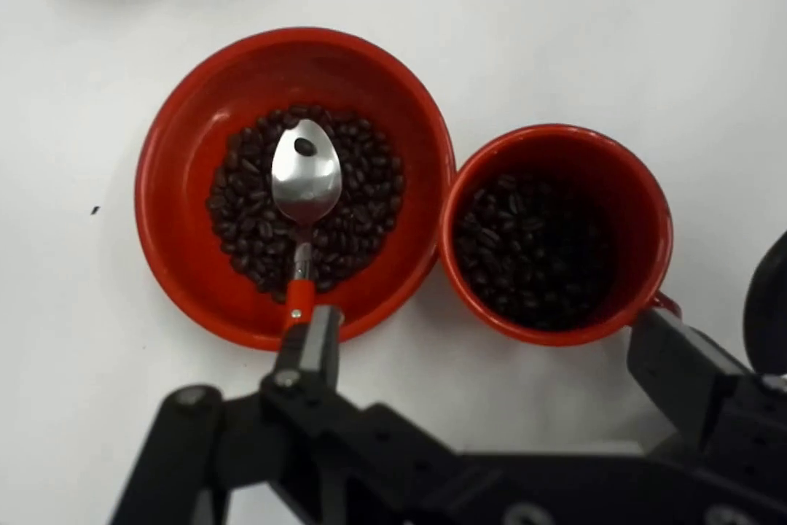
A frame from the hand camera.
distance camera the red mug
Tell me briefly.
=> Close to 230 millimetres.
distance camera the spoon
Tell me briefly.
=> 302 millimetres from the camera.
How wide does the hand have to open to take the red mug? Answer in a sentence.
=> It measures about 89 millimetres.
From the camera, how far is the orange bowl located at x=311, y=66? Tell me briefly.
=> Roughly 287 millimetres.
